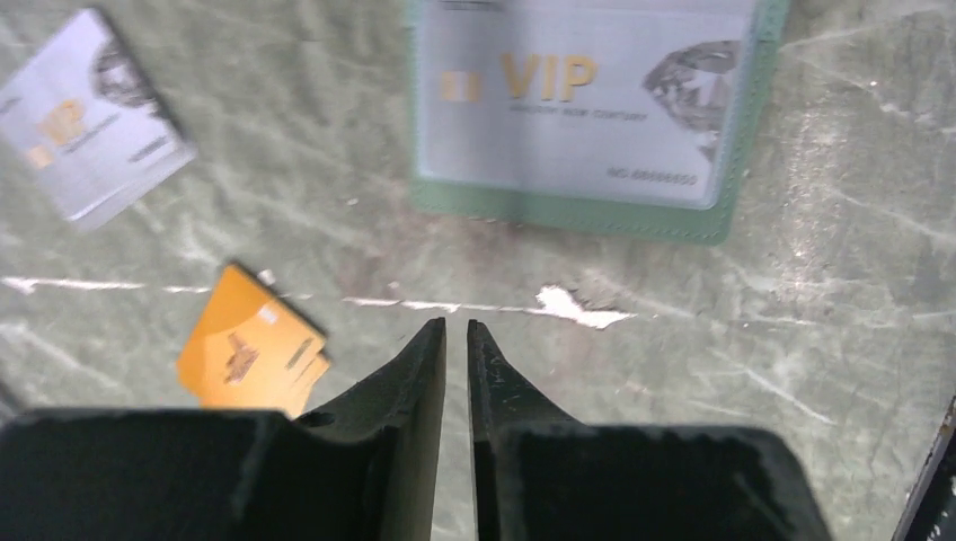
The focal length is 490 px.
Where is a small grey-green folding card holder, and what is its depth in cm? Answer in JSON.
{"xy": [576, 216], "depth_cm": 16.4}
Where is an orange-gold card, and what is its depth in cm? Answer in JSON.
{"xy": [248, 355], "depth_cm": 23.3}
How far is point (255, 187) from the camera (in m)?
0.193
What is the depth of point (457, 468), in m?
0.235
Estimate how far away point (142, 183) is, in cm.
20.6
